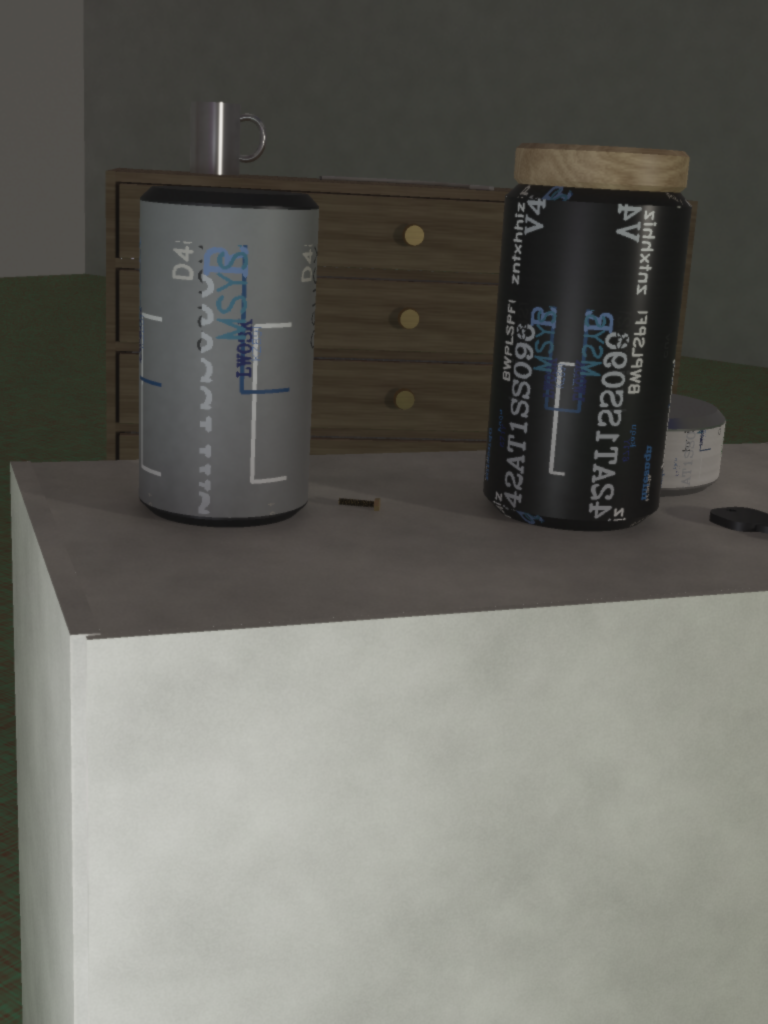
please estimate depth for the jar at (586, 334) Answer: 485mm
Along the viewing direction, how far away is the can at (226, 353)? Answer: 468mm
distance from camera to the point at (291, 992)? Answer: 425mm
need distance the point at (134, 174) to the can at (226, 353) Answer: 1191mm
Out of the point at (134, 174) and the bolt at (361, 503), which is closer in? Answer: the bolt at (361, 503)
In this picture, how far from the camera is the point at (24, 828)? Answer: 577mm
